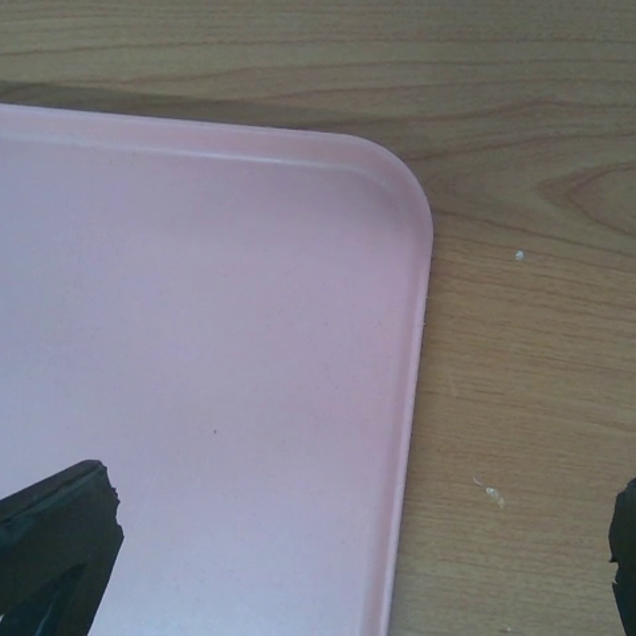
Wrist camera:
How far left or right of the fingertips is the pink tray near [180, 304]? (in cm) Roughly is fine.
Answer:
7cm left
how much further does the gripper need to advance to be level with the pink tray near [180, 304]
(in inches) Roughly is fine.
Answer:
around 4in
